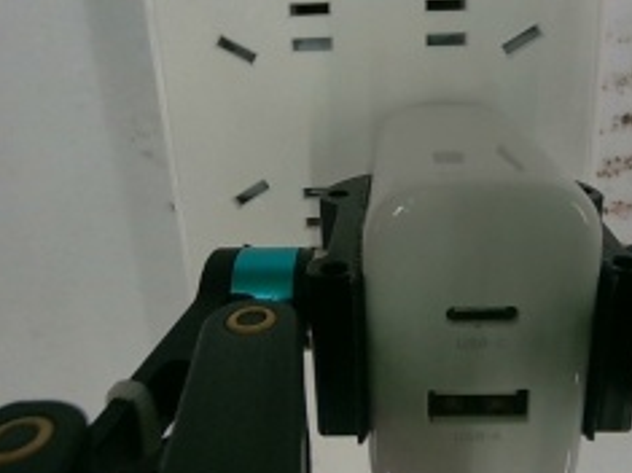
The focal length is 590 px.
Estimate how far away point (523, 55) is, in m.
0.11
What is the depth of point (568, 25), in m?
0.11
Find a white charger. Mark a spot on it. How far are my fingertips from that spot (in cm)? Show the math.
Where the fingertips would meet: pixel (440, 224), depth ≈ 11.2 cm
White charger: pixel (485, 224), depth ≈ 7.2 cm
Ahead = object depth − fingertip depth = 7.2 − 11.2 = -4.0 cm
Right of the fingertips ≈ 0.2 cm
Down from the fingertips ≈ -0.2 cm
Distance = √(ahead² + right² + down²) = √((-4.0)² + 0.2² + (-0.2)²) = 4.0 cm
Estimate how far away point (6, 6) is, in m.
0.13
